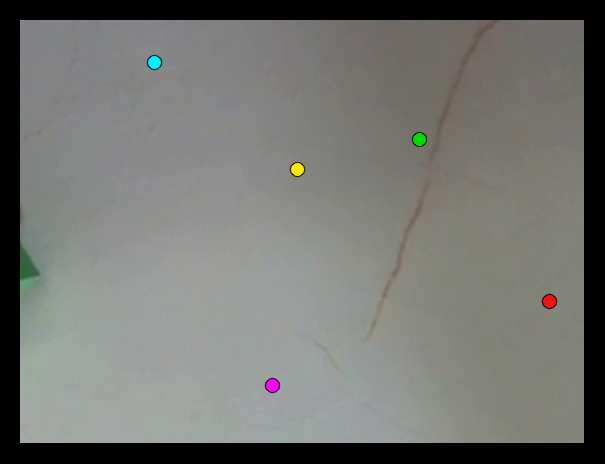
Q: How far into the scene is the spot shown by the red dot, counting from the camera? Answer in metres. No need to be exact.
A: 0.16
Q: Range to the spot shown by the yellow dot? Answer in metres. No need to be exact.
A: 0.16
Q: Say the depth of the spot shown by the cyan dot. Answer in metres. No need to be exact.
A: 0.16
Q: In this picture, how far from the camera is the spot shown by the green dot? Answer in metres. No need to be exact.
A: 0.15
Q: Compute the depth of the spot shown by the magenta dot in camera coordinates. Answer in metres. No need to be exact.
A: 0.16
